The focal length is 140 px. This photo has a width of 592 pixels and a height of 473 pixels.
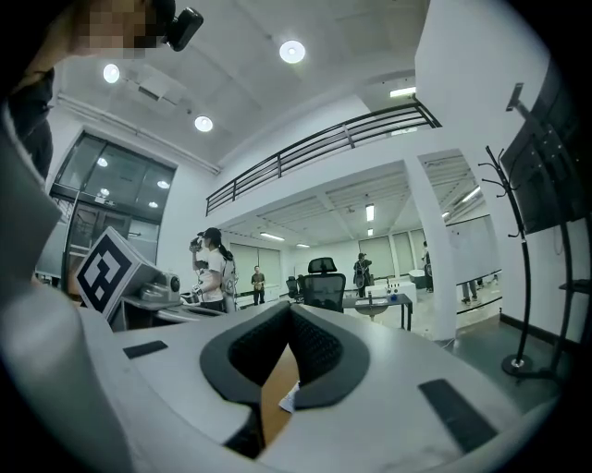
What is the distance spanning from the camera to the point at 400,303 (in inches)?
53.59

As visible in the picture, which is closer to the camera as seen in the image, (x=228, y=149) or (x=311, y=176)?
(x=311, y=176)

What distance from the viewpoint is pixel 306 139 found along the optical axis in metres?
2.495

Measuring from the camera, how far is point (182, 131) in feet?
10.018

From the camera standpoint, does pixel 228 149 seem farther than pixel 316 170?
Yes

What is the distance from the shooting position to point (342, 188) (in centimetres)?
261.7

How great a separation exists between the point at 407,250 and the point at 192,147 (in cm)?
907.7

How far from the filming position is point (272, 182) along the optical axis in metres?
2.568

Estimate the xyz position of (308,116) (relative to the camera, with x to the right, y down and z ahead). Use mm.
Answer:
(384, -2886, 2792)

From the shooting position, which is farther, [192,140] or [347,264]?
[347,264]

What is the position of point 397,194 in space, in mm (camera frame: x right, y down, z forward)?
(2451, -958, 2765)

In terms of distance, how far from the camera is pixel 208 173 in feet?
14.311

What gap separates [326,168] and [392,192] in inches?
73.27

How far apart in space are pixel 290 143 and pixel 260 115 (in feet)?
5.519

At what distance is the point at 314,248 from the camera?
253.69 inches

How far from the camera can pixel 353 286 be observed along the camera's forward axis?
5421 millimetres

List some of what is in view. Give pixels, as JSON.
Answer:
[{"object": "pack", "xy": [289, 399]}]

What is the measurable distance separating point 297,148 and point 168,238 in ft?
13.393
